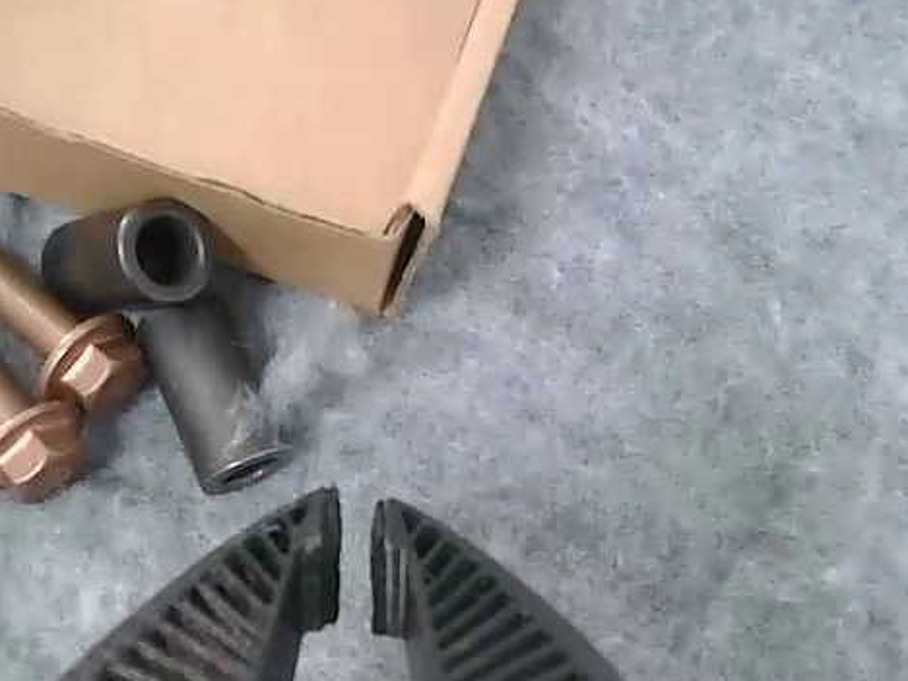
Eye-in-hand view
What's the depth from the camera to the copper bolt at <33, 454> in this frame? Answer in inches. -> ~5.8in
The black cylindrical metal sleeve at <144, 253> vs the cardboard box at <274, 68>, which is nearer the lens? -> the black cylindrical metal sleeve
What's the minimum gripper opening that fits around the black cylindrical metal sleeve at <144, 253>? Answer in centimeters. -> ~1.8cm
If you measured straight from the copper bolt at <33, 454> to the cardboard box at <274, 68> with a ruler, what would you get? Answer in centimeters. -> ~10.0cm
